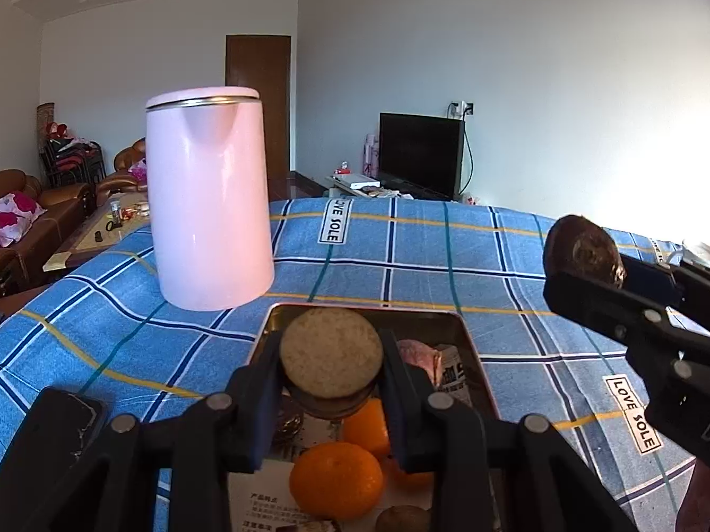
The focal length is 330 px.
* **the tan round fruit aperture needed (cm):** 3.3
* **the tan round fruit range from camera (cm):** 9.8
